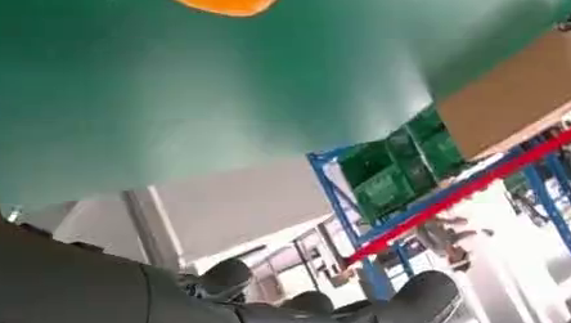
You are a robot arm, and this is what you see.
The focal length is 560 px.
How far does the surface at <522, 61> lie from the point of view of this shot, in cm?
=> ~83.6 centimetres
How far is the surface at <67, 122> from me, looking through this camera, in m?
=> ~0.446 metres
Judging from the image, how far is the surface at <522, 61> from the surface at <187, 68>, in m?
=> ~0.596 metres
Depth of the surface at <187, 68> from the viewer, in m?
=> ~0.447 metres
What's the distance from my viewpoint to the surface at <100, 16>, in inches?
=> ~13.3 inches
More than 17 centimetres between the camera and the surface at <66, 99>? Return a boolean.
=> True
